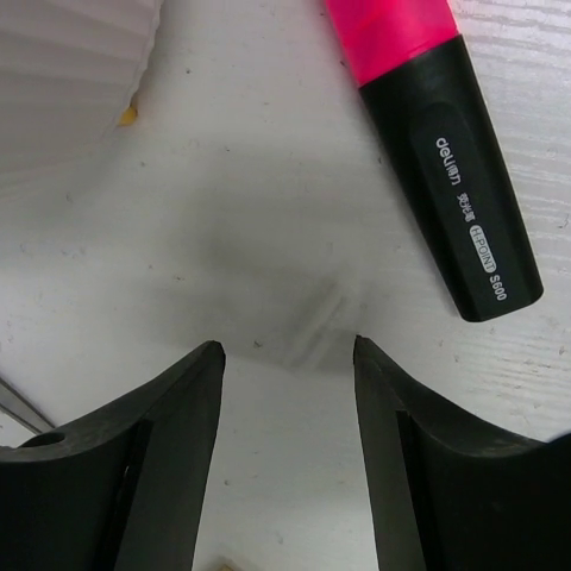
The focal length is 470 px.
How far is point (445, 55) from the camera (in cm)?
11.1
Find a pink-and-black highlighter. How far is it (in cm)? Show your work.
Position in the image: (403, 46)
Edge pixels: (393, 166), (492, 128)
Apparent span = sqrt((492 - 393)^2 + (166 - 128)^2) = 106 px
Real span ≈ 2.6 cm
Distance = focal length * real span / apparent span = 470 * 2.6 / 106 = 11.5 cm
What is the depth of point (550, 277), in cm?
13.8
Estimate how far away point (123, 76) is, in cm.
10.8
